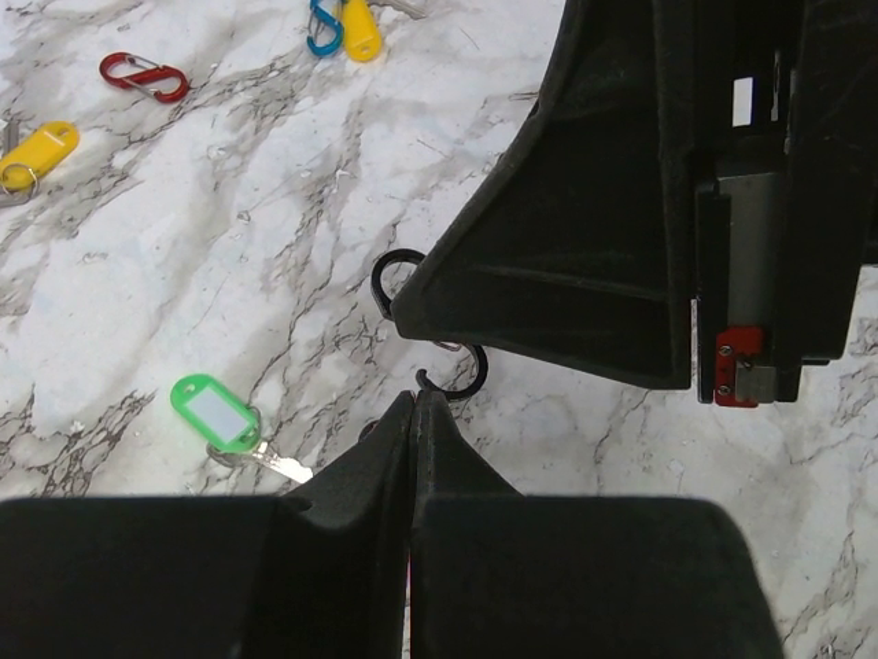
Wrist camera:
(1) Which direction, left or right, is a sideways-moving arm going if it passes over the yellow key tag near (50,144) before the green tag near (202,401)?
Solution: Right
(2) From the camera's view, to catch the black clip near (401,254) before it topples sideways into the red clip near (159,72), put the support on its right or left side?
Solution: Left
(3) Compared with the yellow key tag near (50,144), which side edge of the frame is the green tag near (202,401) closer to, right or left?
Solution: Right
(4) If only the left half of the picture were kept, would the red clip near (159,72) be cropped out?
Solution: No
